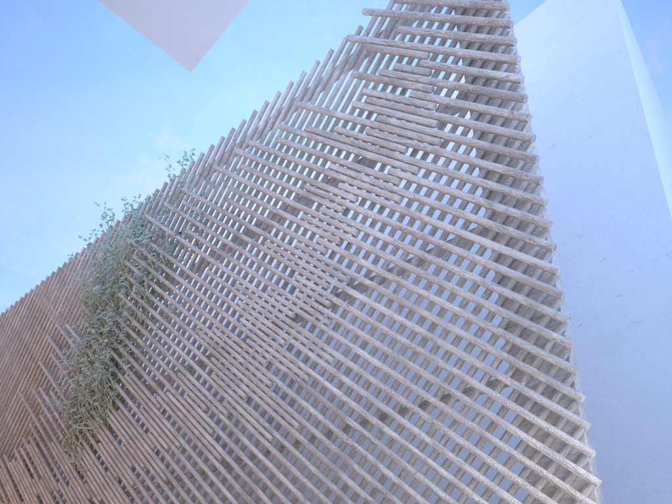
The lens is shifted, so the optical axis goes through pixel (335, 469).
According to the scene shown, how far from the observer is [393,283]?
418 centimetres

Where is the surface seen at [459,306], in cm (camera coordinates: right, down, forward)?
(57, -76, 252)

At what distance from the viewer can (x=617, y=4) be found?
3365mm

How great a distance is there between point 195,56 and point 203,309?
1439mm

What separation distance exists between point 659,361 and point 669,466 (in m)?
0.56

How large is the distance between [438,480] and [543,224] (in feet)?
3.83

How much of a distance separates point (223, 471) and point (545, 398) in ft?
6.13

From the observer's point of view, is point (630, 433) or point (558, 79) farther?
point (558, 79)

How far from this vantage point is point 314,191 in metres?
3.17

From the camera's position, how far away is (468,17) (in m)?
2.70

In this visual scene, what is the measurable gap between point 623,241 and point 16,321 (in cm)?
563

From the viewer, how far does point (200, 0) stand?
2.89 metres

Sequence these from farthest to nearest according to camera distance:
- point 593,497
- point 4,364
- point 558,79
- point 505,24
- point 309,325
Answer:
point 4,364 > point 309,325 > point 558,79 > point 505,24 > point 593,497

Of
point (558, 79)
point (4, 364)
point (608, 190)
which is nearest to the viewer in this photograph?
point (608, 190)

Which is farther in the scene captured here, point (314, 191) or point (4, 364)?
point (4, 364)

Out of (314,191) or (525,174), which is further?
(314,191)

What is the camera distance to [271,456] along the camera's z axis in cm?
309

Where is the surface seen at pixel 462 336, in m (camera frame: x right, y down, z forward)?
(0.57, -0.59, 2.42)

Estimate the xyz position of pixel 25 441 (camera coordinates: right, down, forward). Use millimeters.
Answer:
(-2826, -247, 4911)

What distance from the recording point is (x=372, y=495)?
8.63ft

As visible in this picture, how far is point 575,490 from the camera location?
202 centimetres

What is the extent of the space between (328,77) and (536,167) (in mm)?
1750

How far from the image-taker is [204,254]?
12.2 ft
